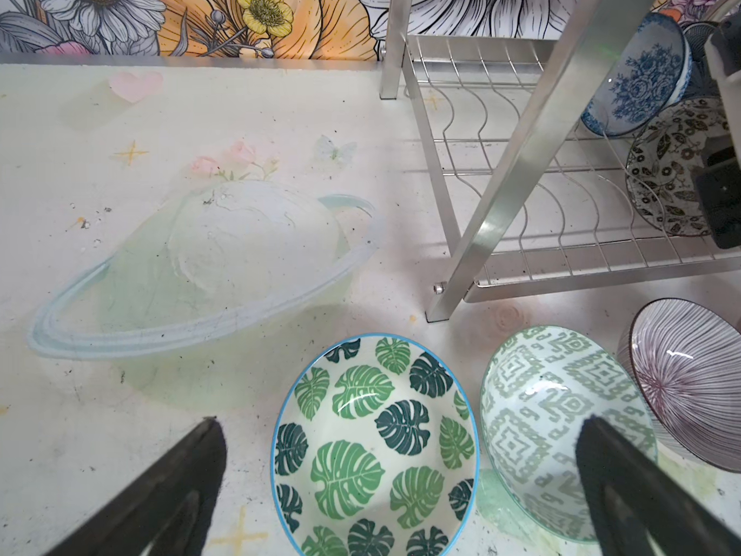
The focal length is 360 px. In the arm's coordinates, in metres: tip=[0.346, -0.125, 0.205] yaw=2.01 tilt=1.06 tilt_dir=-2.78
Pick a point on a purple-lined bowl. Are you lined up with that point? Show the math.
Purple-lined bowl: at (701, 382)
Spot straight below the gripper: (363, 475)
Gap right in the image ≈ 0.275 m
Gap up in the image ≈ 0.060 m
Image right, in the arm's axes = (cos(yaw), sin(yaw)) = (cos(2.01), sin(2.01)) = (-0.425, 0.905)
Image up, in the arm's axes = (-sin(yaw), cos(yaw)) = (-0.905, -0.425)
Move = gap right × image right + gap up × image up = 0.275 × (-0.425, 0.905) + 0.060 × (-0.905, -0.425) = (-0.171, 0.223) m
Target = tip + move = (0.346, -0.125) + (-0.171, 0.223) = (0.175, 0.098) m
Length of the move = √((-0.171)² + 0.223²) = 0.281 m
Lined up (within 0.02 m)? 0.281 ≥ 0.02, so no
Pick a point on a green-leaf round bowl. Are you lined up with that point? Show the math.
Green-leaf round bowl: at (375, 450)
Spot straight below the gripper: (363, 475)
Gap right in the image ≈ 0.008 m
Gap up in the image ≈ 0.014 m
Image right, in the arm's axes = (cos(yaw), sin(yaw)) = (cos(2.01), sin(2.01)) = (-0.425, 0.905)
Image up, in the arm's axes = (-sin(yaw), cos(yaw)) = (-0.905, -0.425)
Move = gap right × image right + gap up × image up = 0.008 × (-0.425, 0.905) + 0.014 × (-0.905, -0.425) = (-0.016, 0.001) m
Target = tip + move = (0.346, -0.125) + (-0.016, 0.001) = (0.330, -0.124) m
Length of the move = √((-0.016)² + 0.001²) = 0.016 m
Lined up (within 0.02 m)? 0.016 < 0.02, so yes
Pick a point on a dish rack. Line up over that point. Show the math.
Dish rack: at (516, 147)
Spot straight below the gripper: (363, 475)
Gap right in the image ≈ 0.049 m
Gap up in the image ≈ 0.105 m
Image right, in the arm's axes = (cos(yaw), sin(yaw)) = (cos(2.01), sin(2.01)) = (-0.425, 0.905)
Image up, in the arm's axes = (-sin(yaw), cos(yaw)) = (-0.905, -0.425)
Move = gap right × image right + gap up × image up = 0.049 × (-0.425, 0.905) + 0.105 × (-0.905, -0.425) = (-0.116, 0.000) m
Target = tip + move = (0.346, -0.125) + (-0.116, 0.000) = (0.230, -0.125) m
Length of the move = √((-0.116)² + 0.000²) = 0.116 m
Lined up before the move (within 0.02 m)? 0.116 ≥ 0.02, so no
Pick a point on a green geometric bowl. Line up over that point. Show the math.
Green geometric bowl: at (532, 399)
Spot straight below the gripper: (363, 475)
Gap right in the image ≈ 0.130 m
Gap up in the image ≈ 0.047 m
Image right, in the arm's axes = (cos(yaw), sin(yaw)) = (cos(2.01), sin(2.01)) = (-0.425, 0.905)
Image up, in the arm's axes = (-sin(yaw), cos(yaw)) = (-0.905, -0.425)
Move = gap right × image right + gap up × image up = 0.130 × (-0.425, 0.905) + 0.047 × (-0.905, -0.425) = (-0.098, 0.098) m
Target = tip + move = (0.346, -0.125) + (-0.098, 0.098) = (0.248, -0.027) m
Length of the move = √((-0.098)² + 0.098²) = 0.139 m
Lined up before the move (within 0.02 m)? 0.139 ≥ 0.02, so no
